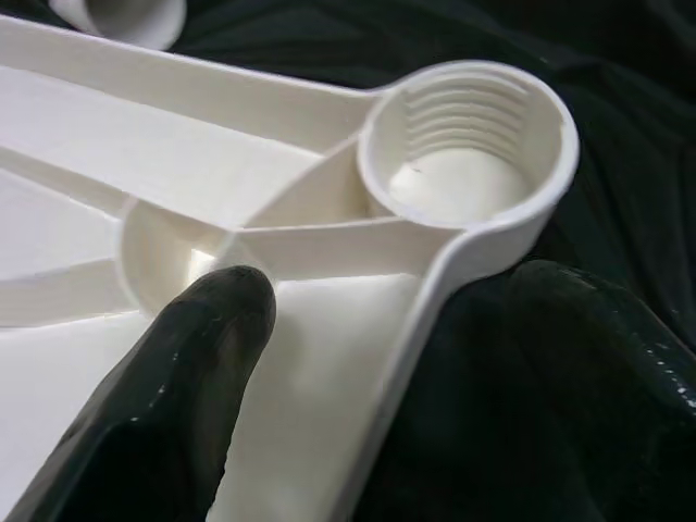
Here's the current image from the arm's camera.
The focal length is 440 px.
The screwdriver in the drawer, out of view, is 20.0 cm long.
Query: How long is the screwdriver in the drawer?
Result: The screwdriver in the drawer is 20.0 cm long.
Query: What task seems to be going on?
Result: Possibly assembling plastic furniture
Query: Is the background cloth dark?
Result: Yes, the background cloth is dark.
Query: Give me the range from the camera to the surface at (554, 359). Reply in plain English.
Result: 81 millimeters or so.
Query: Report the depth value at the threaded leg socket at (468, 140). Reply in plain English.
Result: It's 142 millimeters away.
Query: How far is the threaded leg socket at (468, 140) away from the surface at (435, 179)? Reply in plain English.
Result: Around 17 millimeters.
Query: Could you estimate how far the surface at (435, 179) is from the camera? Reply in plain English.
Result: Roughly 141 millimeters from the viewpoint.
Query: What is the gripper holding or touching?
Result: No clear grip; fingers straddle a white plastic edge
